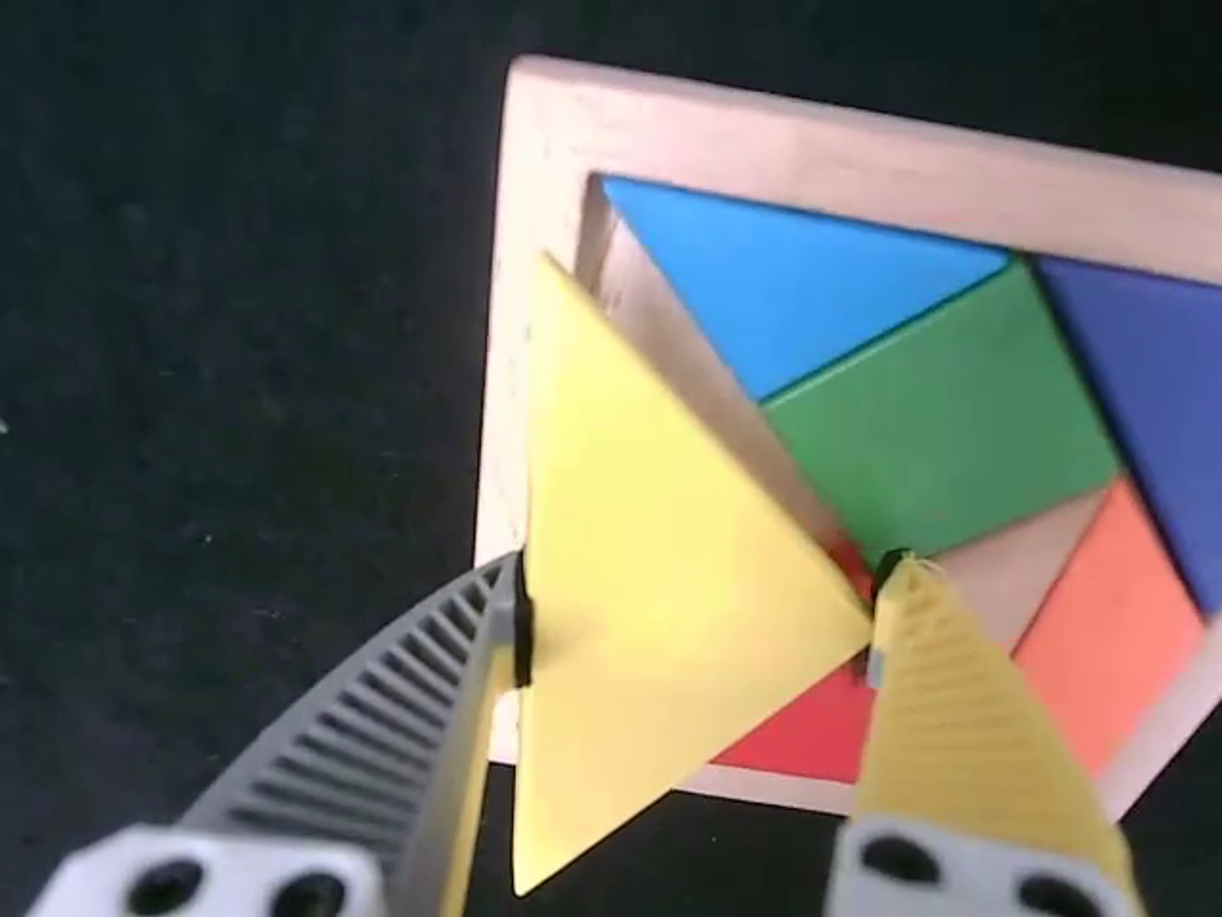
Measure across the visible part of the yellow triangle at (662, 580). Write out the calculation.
Real size ≈ 4.3 cm
Edges: (528, 576), (851, 587)
Apparent size = √((851 - 528)² + (587 - 576)²) = 323 px
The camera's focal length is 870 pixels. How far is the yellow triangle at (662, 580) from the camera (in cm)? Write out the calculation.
Depth = focal length × real size / apparent size = 870 × 4.3 / 323 = 11.6 cm
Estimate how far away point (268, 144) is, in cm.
10.9
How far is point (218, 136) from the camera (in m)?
0.109
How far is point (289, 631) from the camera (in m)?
0.156
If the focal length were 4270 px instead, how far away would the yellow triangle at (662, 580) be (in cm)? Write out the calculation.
Depth = focal length × real size / apparent size = 4270 × 4.3 / 323 = 56.8 cm
